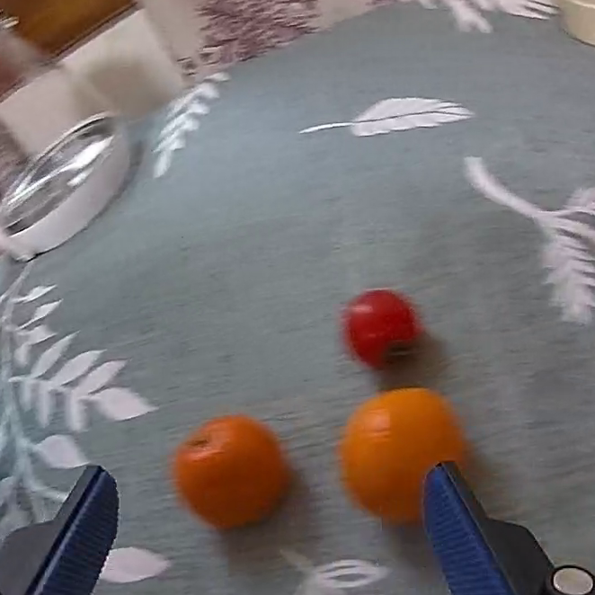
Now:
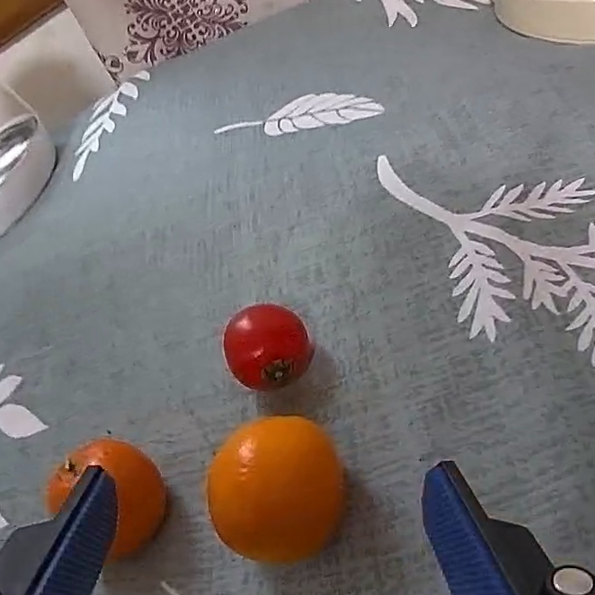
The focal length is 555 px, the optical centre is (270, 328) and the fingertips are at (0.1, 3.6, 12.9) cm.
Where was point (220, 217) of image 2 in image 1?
[319, 213]
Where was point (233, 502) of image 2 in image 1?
[371, 467]
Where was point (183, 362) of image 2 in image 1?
[295, 345]
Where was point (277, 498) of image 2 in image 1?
[405, 464]
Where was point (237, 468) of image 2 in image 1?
[375, 435]
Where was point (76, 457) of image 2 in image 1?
[197, 434]
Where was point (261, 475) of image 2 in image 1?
[393, 442]
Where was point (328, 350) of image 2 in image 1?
[439, 331]
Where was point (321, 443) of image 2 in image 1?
[441, 414]
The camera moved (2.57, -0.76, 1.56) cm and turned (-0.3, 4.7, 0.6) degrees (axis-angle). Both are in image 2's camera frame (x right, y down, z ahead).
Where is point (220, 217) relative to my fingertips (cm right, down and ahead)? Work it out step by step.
Match in image 1: (319, 213)
Lens distortion: small
With the camera's turn undone = (319, 213) rotated by (0.3, -4.7, -0.6) degrees = (272, 210)
Disparity in x = 272 - 220 = 52 px
Pixels from centre = 272 - 270 = 2 px
Depth = (focal length · move right - pixels from centre · move ahead) / disparity = (555 · 2.57 - 2 · 1.56) / 52 = (1426.35 - 3.12) / 52 = 1423.23 / 52 = 27.4 cm
Right of the camera = (x - centre x) · depth / focal length = (220 - 270) · 27.4 / 555 = -2.5 cm
Down from the camera = (y - centre y) · depth / focal length = (217 - 328) · 27.4 / 555 = -5.5 cm
Offset = (right, down, depth) - fingertips = (-2.5, -5.5, 27.4) - (0.1, 3.6, 12.9) = (-2.6, -9.1, 14.5) cm
Is that point where the fingertips would close? no
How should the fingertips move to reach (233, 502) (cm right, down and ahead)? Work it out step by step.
Match in image 1: (371, 467)
Lens distortion: small
With the camera's turn undone = (371, 467) rotated by (0.3, -4.7, -0.6) degrees = (326, 462)
Disparity in x = 326 - 233 = 93 px
Pixels from centre = 326 - 270 = 56 px
Depth = (focal length · move right - pixels from centre · move ahead) / disparity = (555 · 2.57 - 56 · 1.56) / 93 = (1426.35 - 87.36) / 93 = 1338.99 / 93 = 14.4 cm
Right of the camera ≈ -1.0 cm
Down from the camera ≈ 4.7 cm
Offset = (right, down, depth) - fingertips = (-1.0, 4.7, 14.4) - (0.1, 3.6, 12.9) = (-1.1, 1.1, 1.5) cm
Is that point where the fingertips would close? maybe
